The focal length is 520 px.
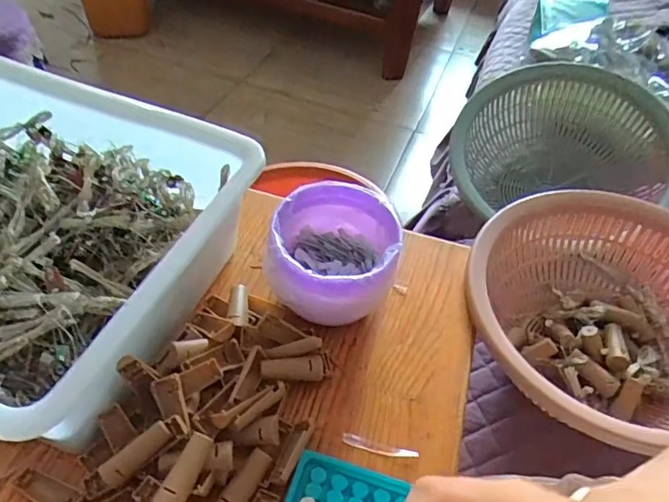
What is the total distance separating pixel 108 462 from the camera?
34.7cm

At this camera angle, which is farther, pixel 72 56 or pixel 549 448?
pixel 72 56

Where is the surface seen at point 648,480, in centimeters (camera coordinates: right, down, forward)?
(14.9, 10.8, 24.8)

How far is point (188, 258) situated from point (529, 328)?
385 mm

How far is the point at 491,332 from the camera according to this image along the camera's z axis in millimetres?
462

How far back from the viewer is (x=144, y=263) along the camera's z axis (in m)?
0.413

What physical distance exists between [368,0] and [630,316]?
4.806ft

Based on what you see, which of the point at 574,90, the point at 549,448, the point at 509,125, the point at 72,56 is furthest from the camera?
the point at 72,56

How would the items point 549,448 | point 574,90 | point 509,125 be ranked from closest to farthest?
point 549,448 < point 574,90 < point 509,125

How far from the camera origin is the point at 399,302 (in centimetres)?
48.6

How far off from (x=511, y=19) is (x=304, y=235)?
0.921 metres

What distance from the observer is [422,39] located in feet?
5.980

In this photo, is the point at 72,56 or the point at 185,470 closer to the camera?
the point at 185,470

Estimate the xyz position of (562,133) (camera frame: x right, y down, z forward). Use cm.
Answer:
(33.0, -17.0, 75.8)

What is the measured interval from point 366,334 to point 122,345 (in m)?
0.199

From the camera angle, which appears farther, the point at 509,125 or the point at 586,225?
the point at 509,125

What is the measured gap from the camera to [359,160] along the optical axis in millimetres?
1700

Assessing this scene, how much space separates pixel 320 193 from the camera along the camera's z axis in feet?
1.509

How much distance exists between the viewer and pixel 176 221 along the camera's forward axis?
1.431ft

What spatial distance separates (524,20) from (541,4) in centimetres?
16.7

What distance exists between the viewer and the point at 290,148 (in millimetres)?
1694

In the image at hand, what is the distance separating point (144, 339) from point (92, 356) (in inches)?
2.09

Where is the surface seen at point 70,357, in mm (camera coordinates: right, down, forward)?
(-185, 74, 366)
